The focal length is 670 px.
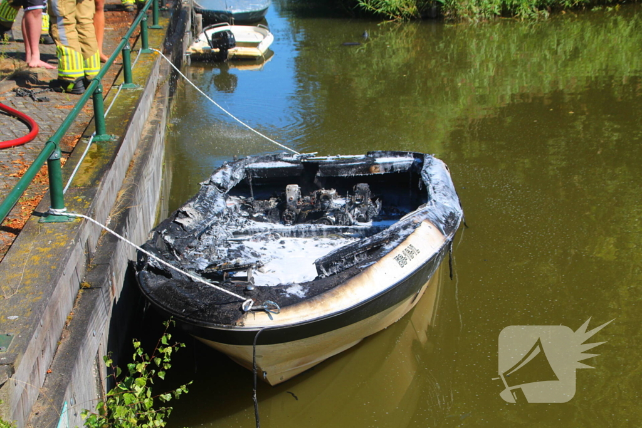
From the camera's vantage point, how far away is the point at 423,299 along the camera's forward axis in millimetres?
6070

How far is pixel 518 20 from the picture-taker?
1872 cm

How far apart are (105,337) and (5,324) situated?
1139 millimetres

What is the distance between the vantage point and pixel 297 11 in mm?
22234

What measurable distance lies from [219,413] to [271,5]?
70.6ft

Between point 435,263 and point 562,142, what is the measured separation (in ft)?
16.2

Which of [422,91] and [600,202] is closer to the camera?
[600,202]

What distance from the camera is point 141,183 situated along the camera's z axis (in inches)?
244

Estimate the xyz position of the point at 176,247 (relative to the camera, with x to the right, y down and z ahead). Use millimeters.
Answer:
(-1158, 271, 5387)

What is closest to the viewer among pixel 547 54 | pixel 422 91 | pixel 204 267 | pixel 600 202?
pixel 204 267

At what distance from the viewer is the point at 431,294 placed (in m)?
6.12

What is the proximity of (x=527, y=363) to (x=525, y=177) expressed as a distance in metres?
3.70

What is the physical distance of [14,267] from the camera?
3.91 metres

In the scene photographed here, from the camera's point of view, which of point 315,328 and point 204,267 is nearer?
point 315,328

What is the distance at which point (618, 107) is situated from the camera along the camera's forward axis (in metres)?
10.9

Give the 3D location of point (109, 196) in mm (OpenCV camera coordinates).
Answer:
(-1677, -139, 5328)

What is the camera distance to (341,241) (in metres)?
6.06

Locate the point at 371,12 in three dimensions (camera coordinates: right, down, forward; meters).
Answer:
(1.53, -6.09, 20.34)

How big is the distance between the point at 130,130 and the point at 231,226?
1385mm

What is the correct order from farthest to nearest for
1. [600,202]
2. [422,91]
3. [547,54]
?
[547,54] > [422,91] > [600,202]

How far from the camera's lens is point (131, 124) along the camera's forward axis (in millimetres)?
6582

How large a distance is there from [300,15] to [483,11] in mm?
5780

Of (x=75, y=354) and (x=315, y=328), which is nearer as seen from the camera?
(x=75, y=354)
